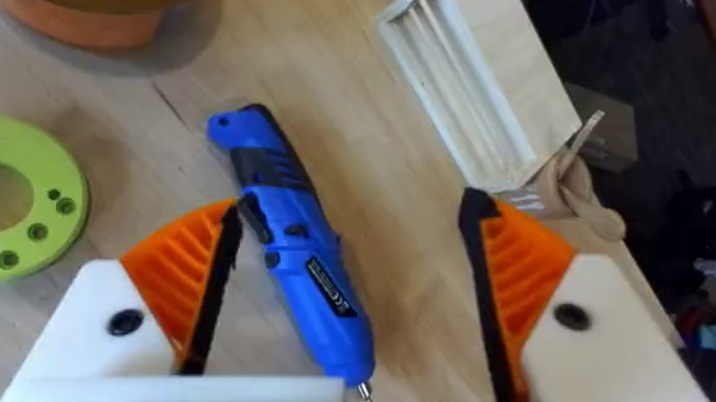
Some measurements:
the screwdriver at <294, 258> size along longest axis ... 0.229 meters
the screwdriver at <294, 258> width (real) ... 0.052 meters
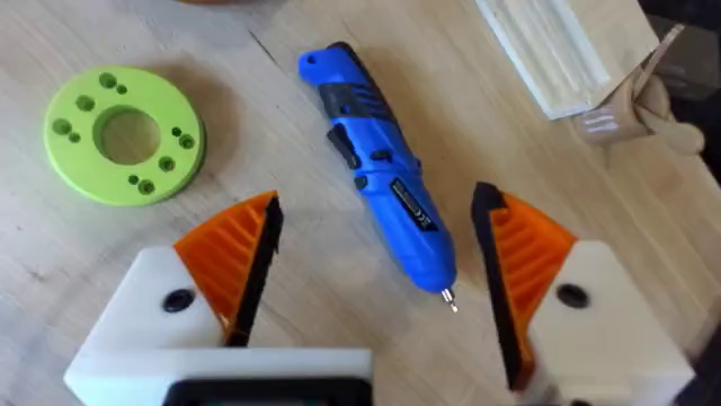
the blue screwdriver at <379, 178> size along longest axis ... 0.203 meters
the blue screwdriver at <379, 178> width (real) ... 0.051 meters
